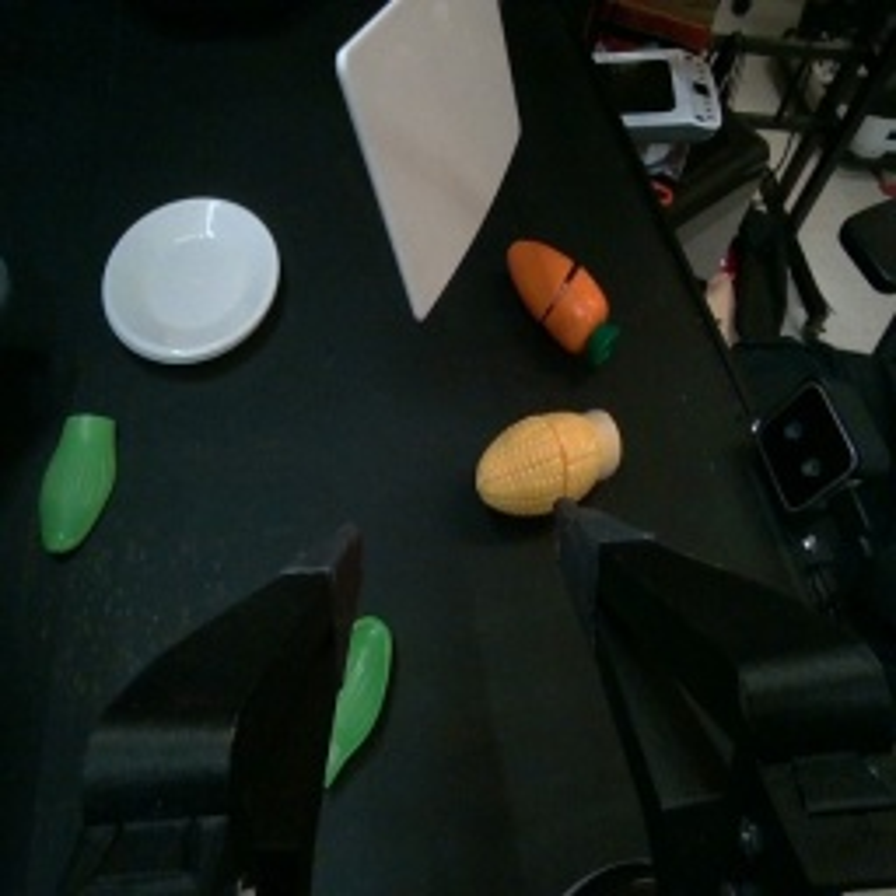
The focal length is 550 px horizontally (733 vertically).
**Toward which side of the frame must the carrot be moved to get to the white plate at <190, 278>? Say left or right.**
Left

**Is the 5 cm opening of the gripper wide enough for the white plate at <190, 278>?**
No

